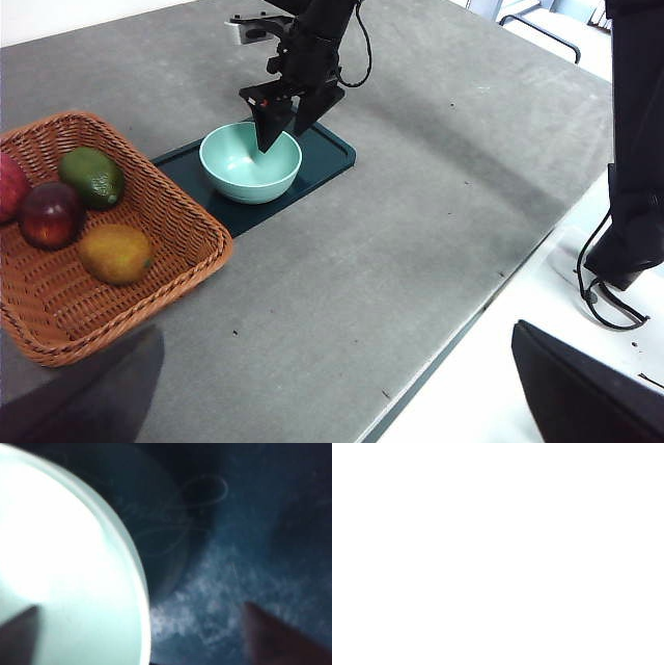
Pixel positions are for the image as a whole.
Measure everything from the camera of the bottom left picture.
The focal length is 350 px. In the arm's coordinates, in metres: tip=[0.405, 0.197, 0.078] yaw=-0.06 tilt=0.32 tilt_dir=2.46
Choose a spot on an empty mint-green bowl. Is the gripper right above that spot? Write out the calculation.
Empty mint-green bowl: at (1, 578)
Going straight down, the gripper lands at: (144, 614)
Offset right in the image ≈ -0.072 m
Offset up in the image ≈ -0.001 m
Image right, in the arm's axes = (cos(yaw), sin(yaw)) = (cos(-0.06), sin(-0.06)) = (0.998, -0.060)
Image up, in the arm's axes = (-sin(yaw), cos(yaw)) = (0.060, 0.998)
Move = offset right × image right + offset up × image up = -0.072 × (0.998, -0.060) + (-0.001) × (0.060, 0.998) = (-0.072, 0.003) m
Goal = tip + move = (0.405, 0.197) + (-0.072, 0.003) = (0.333, 0.200) m
Distance to move = √((-0.072)² + 0.003²) = 0.072 m
Lined up (within 0.02 m)? 0.072 ≥ 0.02, so no
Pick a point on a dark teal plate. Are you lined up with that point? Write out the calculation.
Dark teal plate: at (16, 569)
Going straight down, the gripper lands at: (144, 614)
Offset right in the image ≈ -0.065 m
Offset up in the image ≈ 0.003 m
Image right, in the arm's axes = (cos(yaw), sin(yaw)) = (cos(-0.06), sin(-0.06)) = (0.998, -0.060)
Image up, in the arm's axes = (-sin(yaw), cos(yaw)) = (0.060, 0.998)
Move = offset right × image right + offset up × image up = -0.065 × (0.998, -0.060) + 0.003 × (0.060, 0.998) = (-0.065, 0.007) m
Goal = tip + move = (0.405, 0.197) + (-0.065, 0.007) = (0.340, 0.204) m
Distance to move = √((-0.065)² + 0.007²) = 0.065 m
Lined up (within 0.02 m)? 0.065 ≥ 0.02, so no
